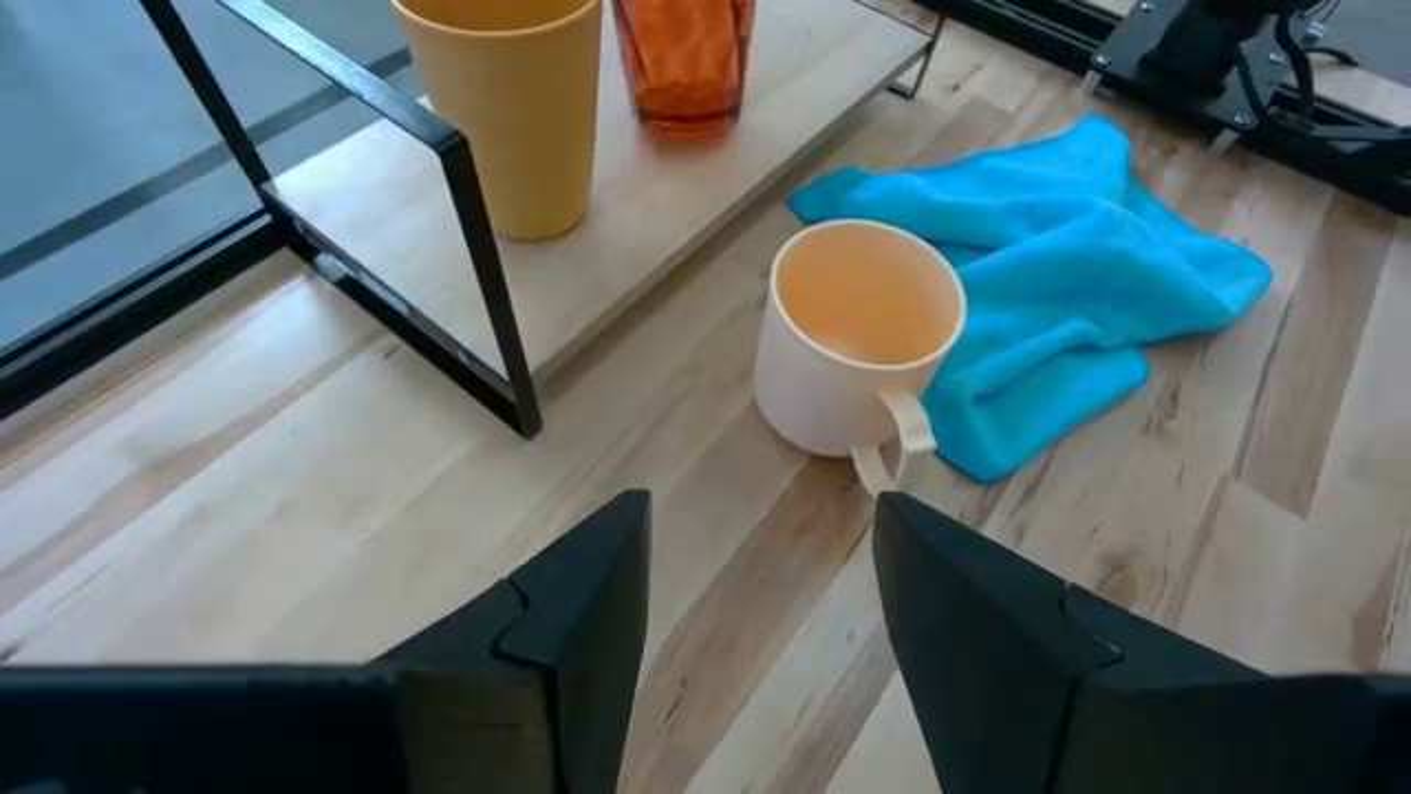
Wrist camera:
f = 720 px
Query: To drag the blue cloth at (1094, 279) toward the centre of the photo, which way should it be pulled, right or left?
Result: left
Query: If the blue cloth at (1094, 279) were pushed sideways toward the image's nearest edge, would it go left or right?
Result: right
